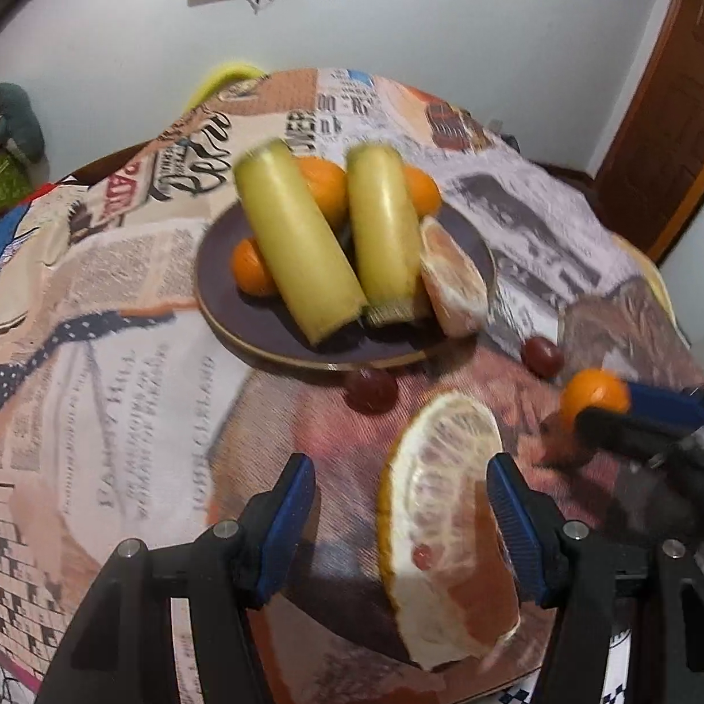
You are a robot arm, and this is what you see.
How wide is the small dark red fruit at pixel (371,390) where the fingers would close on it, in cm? 2.4 centimetres
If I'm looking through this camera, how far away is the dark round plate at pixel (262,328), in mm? 174 millimetres
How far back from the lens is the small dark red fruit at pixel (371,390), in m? 0.155 metres
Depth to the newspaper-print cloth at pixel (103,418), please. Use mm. 125 millimetres
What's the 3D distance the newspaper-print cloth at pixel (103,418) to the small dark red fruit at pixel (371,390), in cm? 13.6 centimetres
